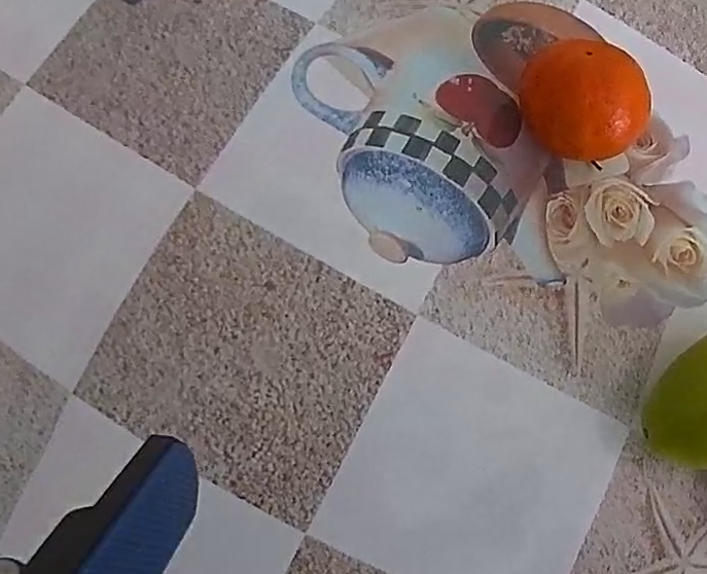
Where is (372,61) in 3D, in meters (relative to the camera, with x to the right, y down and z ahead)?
(0.004, -0.066, 0.176)

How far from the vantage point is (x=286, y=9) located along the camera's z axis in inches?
7.00

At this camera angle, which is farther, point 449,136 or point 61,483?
point 449,136

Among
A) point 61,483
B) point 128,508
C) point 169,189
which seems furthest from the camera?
point 169,189

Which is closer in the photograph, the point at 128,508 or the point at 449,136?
the point at 128,508

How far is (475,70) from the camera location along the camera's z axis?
0.18 metres

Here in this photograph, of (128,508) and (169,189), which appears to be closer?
(128,508)

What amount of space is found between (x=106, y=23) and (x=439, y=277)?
12.6 cm

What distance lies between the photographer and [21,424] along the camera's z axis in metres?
0.14

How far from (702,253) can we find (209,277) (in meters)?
0.14

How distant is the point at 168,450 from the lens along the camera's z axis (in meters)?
0.10

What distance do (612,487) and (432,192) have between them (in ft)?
0.31

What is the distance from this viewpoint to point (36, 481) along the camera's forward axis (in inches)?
5.55

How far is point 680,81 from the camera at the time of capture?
0.18 meters

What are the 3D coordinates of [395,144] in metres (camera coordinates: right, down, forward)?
(0.011, -0.039, 0.171)

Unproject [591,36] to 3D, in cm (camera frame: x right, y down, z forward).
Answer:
(7.7, -8.3, 18.6)

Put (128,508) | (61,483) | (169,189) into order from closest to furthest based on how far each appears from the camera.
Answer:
(128,508)
(61,483)
(169,189)

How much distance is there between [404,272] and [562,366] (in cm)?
4.9

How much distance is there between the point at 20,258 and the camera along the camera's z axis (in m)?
0.15

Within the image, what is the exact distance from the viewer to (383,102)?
0.17m

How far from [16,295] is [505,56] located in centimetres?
15.8

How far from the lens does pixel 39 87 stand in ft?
0.54

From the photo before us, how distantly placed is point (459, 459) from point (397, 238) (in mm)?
59
